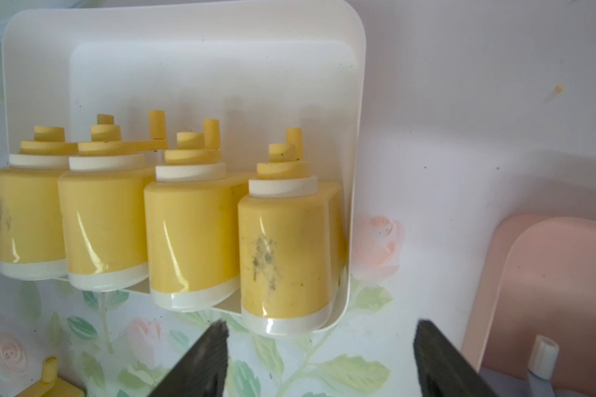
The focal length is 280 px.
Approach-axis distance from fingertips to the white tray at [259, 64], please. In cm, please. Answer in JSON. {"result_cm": 15.8}
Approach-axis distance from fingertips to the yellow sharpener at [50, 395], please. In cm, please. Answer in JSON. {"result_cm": 8.3}
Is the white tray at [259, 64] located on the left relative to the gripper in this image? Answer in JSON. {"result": true}
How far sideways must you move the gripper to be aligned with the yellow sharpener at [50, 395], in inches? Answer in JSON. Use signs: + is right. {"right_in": -10.1}
